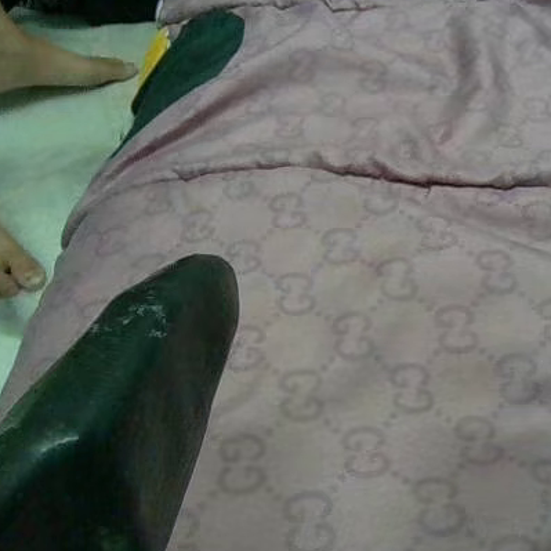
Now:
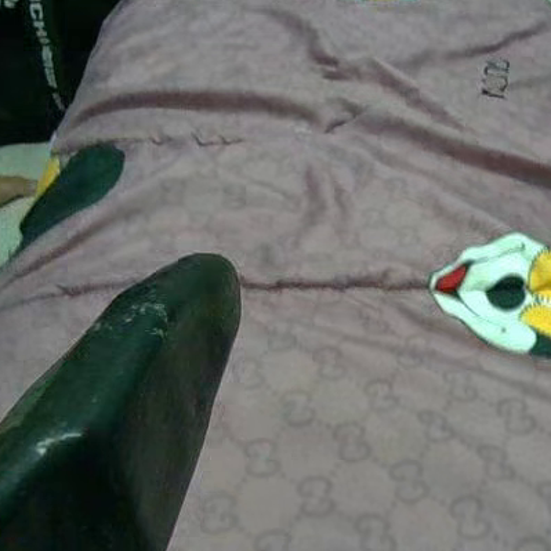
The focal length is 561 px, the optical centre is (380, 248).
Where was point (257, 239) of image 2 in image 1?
[400, 128]
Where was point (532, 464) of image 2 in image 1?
out of view
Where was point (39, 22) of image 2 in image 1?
out of view
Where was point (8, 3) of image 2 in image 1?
out of view
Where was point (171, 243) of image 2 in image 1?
[300, 127]
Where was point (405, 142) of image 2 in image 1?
out of view
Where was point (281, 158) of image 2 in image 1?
[424, 30]
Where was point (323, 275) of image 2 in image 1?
[485, 177]
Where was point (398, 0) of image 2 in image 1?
out of view
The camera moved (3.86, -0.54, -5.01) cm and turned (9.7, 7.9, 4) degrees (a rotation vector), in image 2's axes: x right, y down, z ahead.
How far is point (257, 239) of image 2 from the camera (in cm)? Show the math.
Match in image 1: (400, 128)
Lens distortion: small
Without the rotation = (400, 128) rotated by (-9.7, -7.9, -4) degrees = (318, 226)
Disparity in x = 318 - 257 = 61 px
Pixels from centre = 318 - 380 = -62 px
Depth = (focal length · move right - pixels from centre · move ahead) / disparity = (561 · 3.86 - (-62) · (-5.01)) / 61 = (2165.46 - 310.62) / 61 = 1854.84 / 61 = 30.4 cm
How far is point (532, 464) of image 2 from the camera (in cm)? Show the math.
Match in image 1: out of view, so can't triangulate
Estimated depth ≈ 21.5 cm
